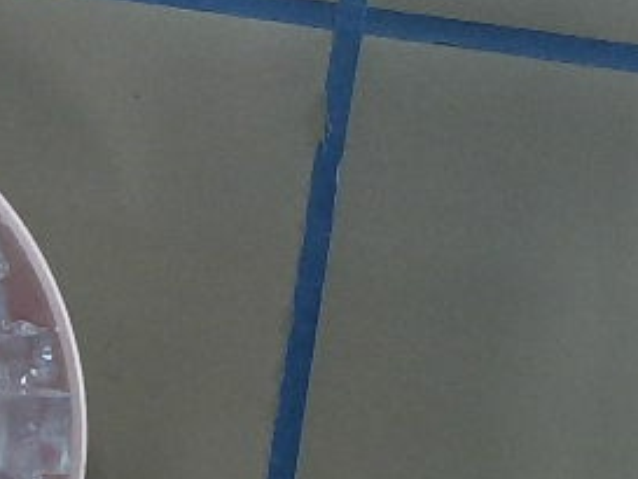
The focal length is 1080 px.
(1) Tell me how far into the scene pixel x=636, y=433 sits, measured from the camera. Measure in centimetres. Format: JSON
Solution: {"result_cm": 38.2}
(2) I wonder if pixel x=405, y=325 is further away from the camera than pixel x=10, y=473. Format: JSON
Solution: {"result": true}
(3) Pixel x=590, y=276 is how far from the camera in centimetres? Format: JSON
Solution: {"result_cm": 38.7}
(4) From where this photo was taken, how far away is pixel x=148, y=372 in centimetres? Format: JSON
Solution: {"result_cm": 38.0}
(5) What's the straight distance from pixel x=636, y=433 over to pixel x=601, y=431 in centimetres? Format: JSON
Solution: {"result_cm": 1.2}
